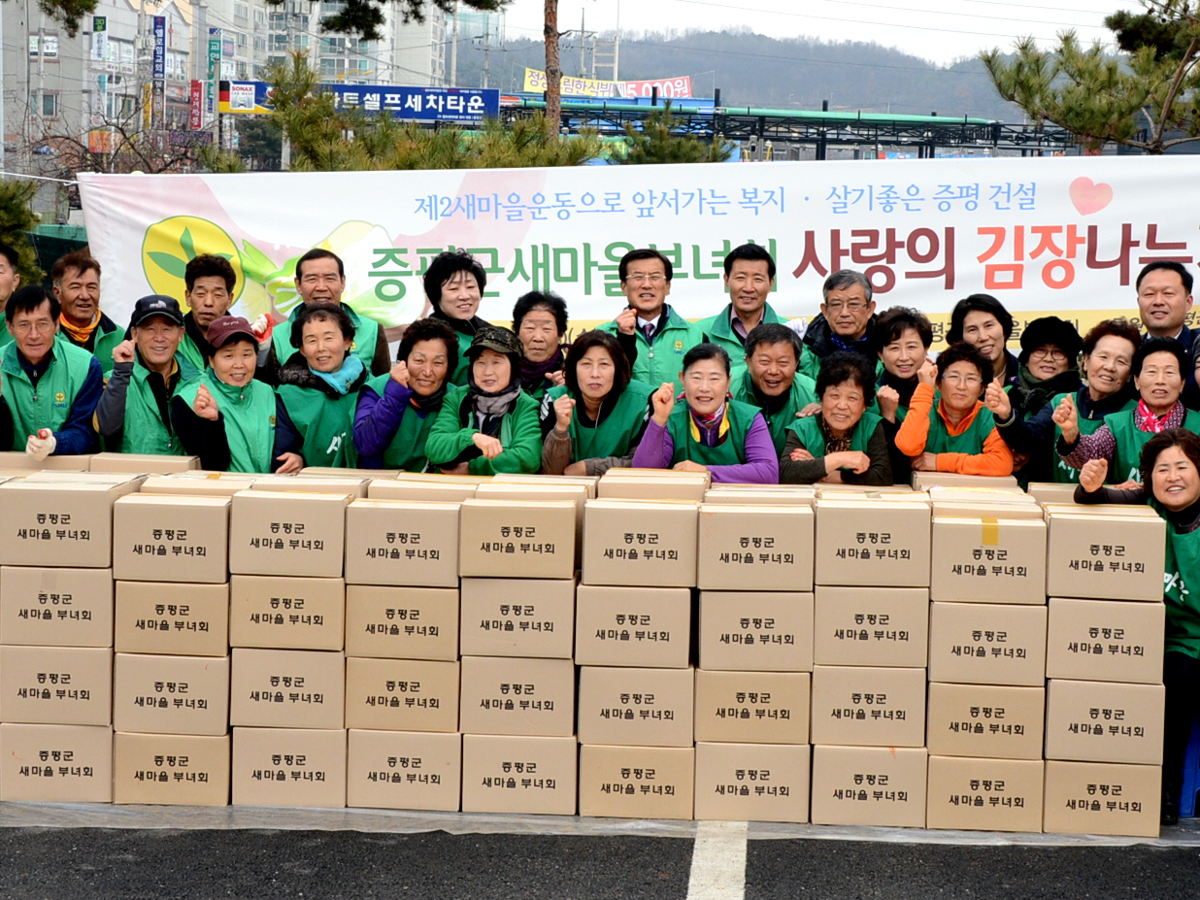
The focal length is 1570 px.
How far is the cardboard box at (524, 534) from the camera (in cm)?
434.0
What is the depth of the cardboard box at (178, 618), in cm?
443.0
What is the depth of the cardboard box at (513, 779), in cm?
443.4
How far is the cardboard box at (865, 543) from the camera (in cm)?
428.9
